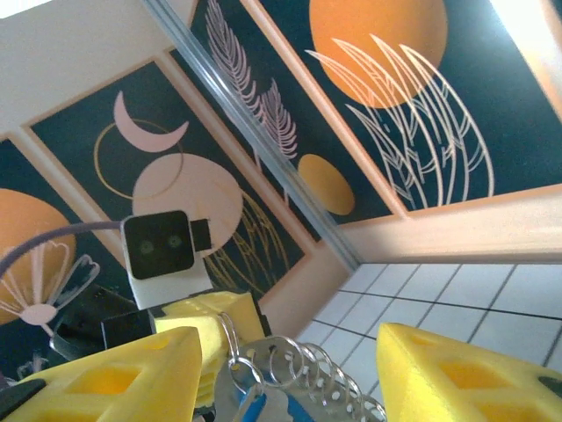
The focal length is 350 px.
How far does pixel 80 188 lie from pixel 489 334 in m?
0.787

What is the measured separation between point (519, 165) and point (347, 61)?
0.301 meters

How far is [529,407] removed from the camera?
57 mm

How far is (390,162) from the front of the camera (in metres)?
0.642

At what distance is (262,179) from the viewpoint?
900 mm

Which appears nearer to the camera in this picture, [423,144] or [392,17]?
[392,17]

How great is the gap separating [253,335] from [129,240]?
104 millimetres

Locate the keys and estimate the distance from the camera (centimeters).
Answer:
(252, 407), 13.9 centimeters

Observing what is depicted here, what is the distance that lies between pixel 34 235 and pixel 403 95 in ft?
2.404

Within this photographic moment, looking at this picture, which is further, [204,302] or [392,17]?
[392,17]

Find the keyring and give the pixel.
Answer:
(329,369)

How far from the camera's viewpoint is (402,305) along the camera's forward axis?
65.0 cm

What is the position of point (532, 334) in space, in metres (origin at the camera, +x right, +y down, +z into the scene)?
(0.313, 0.149, 0.426)

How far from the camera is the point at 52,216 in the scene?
70.3 centimetres

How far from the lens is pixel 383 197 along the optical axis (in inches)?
28.26

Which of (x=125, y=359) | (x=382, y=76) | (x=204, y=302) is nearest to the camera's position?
(x=125, y=359)

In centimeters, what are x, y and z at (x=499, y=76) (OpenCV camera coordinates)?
(26.7, -16.9, 41.9)

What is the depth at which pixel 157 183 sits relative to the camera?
79.6 cm

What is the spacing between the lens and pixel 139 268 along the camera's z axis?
217 millimetres
